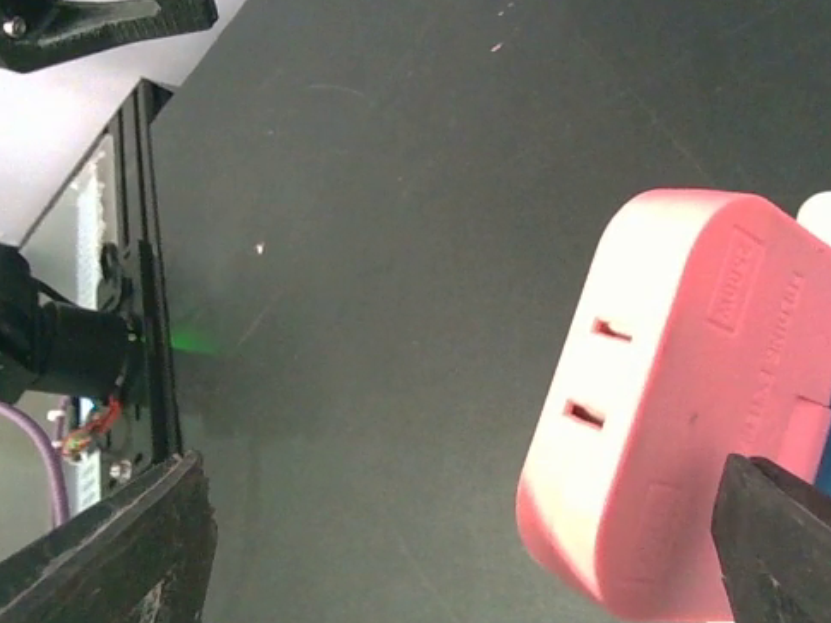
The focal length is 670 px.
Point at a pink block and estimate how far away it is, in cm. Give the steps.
Position in the image: (701, 356)
Opposite edges: (620, 617), (760, 198)
Size in pixels = √((760 − 620)² + (617 − 198)²) = 442 px
True size ≈ 6.6 cm
Depth = focal length × true size / size in pixels = 670 × 6.6 / 442 = 10.0 cm
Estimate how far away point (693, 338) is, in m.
0.10
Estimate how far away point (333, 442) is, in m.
0.34
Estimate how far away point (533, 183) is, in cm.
30.3
